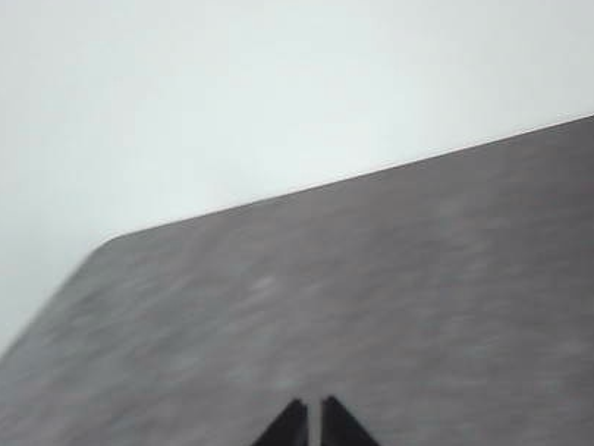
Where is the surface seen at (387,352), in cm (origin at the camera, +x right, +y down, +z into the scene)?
(7.9, 11.3, 56.5)

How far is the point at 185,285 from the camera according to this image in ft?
2.80

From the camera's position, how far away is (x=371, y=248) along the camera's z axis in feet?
2.34

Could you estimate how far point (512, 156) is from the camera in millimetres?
731

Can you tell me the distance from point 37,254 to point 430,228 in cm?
76.8

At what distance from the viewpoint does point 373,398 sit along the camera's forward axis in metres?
0.53

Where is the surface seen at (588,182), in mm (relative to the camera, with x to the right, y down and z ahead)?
(277, -38, 629)

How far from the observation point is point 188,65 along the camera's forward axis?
857mm

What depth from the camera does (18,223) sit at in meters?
1.14

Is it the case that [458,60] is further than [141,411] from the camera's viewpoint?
Yes

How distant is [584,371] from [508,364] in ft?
0.18

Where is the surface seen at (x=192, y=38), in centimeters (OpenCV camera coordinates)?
(-12.7, -22.5, 83.1)

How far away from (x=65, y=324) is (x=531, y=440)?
691mm

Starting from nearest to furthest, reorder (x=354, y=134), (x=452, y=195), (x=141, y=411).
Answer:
(x=141, y=411)
(x=452, y=195)
(x=354, y=134)

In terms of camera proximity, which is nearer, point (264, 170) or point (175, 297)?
point (175, 297)

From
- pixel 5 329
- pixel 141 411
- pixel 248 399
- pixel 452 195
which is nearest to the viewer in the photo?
pixel 248 399

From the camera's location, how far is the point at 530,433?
0.44 m

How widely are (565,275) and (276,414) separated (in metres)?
0.27

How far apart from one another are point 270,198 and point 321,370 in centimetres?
40.0

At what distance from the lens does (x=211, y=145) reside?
3.020 feet

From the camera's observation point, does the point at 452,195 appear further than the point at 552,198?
Yes

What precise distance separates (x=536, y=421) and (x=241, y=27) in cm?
56.1

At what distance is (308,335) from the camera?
2.106 feet
